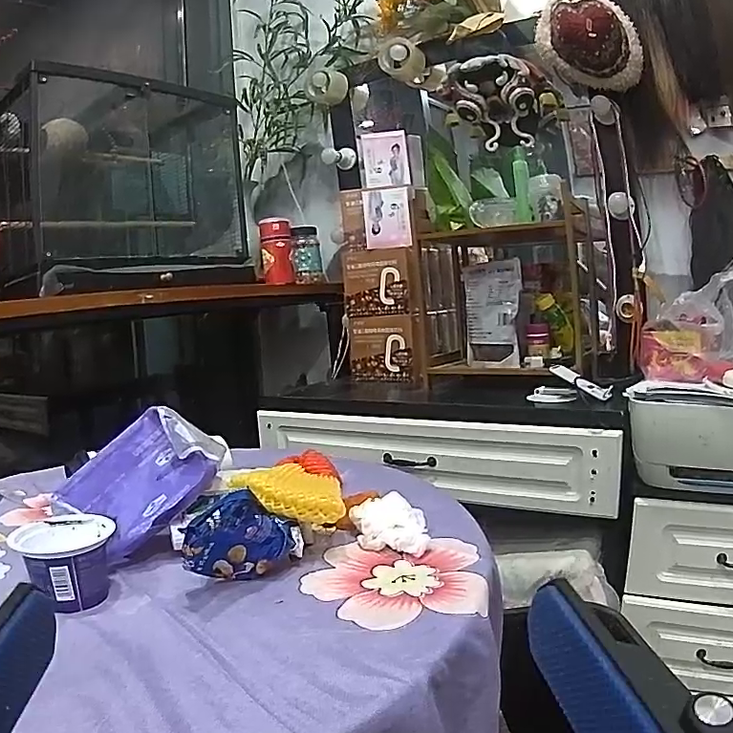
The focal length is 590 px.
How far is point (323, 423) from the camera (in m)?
1.17
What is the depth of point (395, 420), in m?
1.06
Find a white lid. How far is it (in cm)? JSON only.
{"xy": [63, 535], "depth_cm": 44.0}
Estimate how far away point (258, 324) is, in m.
1.80
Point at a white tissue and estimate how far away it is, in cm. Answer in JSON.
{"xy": [387, 523], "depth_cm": 50.1}
